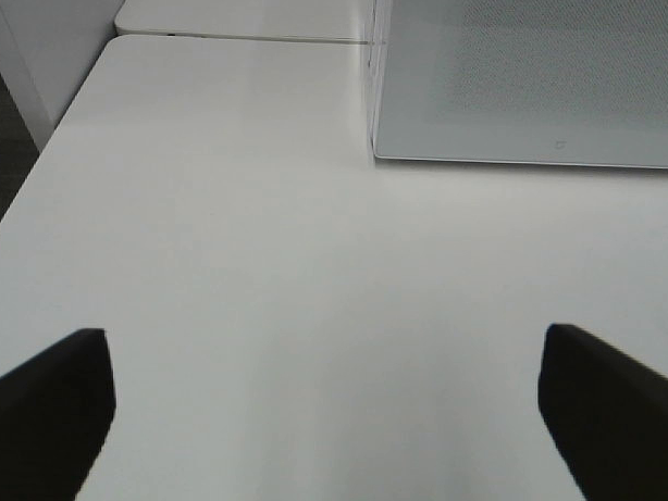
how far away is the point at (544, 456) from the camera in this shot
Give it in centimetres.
roughly 35.9 centimeters
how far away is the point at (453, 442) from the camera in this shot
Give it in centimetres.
roughly 36.2 centimeters
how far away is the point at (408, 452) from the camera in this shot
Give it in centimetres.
roughly 35.8 centimeters
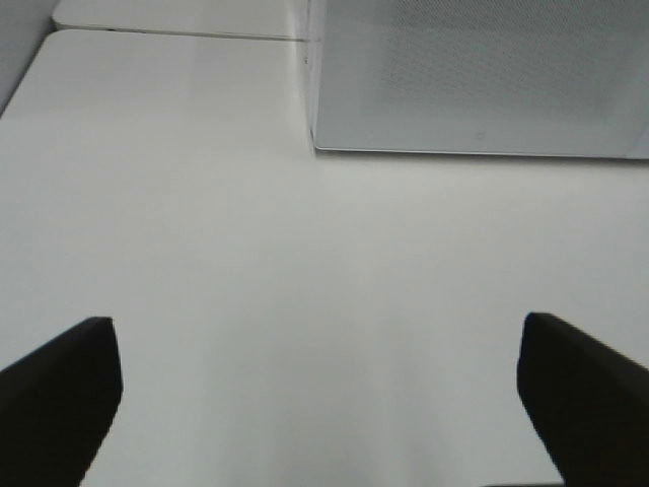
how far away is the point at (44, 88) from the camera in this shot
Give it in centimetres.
roughly 58.7 centimeters
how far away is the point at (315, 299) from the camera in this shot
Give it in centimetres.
roughly 42.1 centimeters
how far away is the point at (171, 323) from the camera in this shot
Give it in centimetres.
roughly 39.7 centimeters
